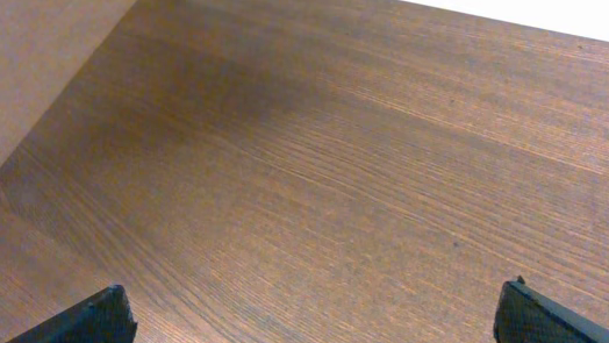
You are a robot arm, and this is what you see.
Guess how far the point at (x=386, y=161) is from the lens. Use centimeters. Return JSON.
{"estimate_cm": 36.8}

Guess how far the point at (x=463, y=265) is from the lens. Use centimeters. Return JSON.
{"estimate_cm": 31.1}

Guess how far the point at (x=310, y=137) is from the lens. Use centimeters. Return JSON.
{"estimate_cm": 39.9}

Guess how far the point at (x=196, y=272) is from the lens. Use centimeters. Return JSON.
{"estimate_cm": 36.4}

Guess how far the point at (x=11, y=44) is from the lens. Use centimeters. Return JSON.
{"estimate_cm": 45.5}

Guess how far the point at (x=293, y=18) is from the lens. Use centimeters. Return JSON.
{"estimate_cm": 48.2}

